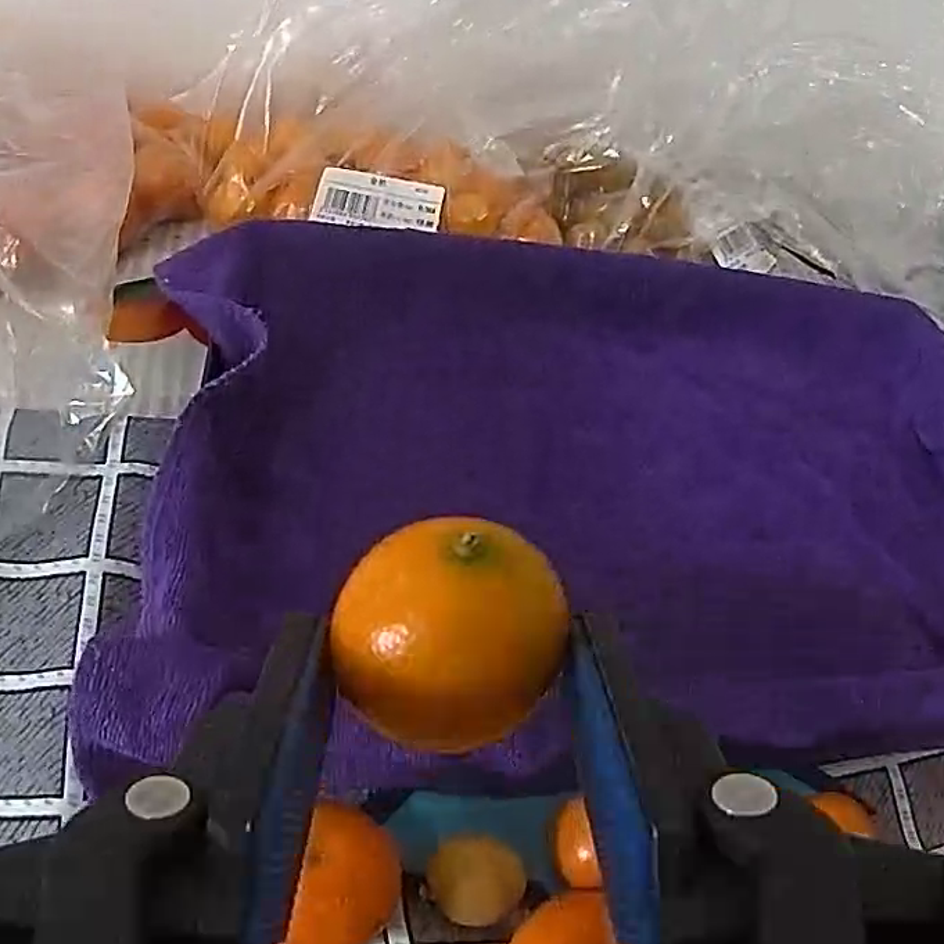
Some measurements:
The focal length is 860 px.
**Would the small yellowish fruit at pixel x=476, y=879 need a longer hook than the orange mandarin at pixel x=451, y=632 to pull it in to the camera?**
yes

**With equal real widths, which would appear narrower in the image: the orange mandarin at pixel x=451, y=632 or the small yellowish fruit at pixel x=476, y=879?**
the small yellowish fruit

